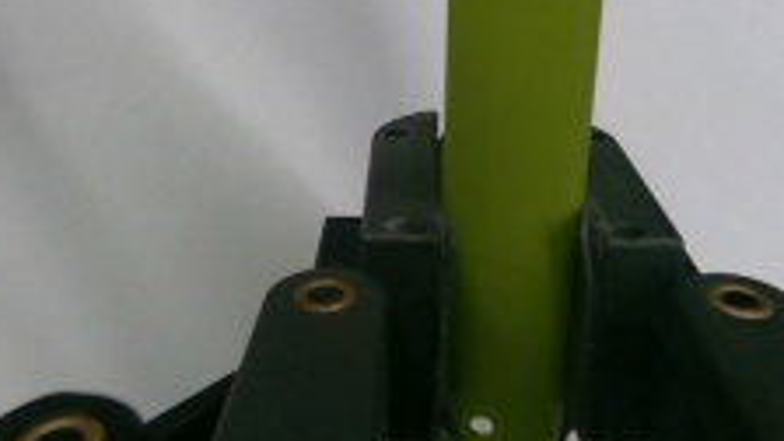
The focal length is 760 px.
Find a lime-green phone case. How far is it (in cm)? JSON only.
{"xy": [530, 50], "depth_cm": 7.4}
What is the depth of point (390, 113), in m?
0.198
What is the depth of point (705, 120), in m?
0.247
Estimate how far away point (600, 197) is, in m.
0.082
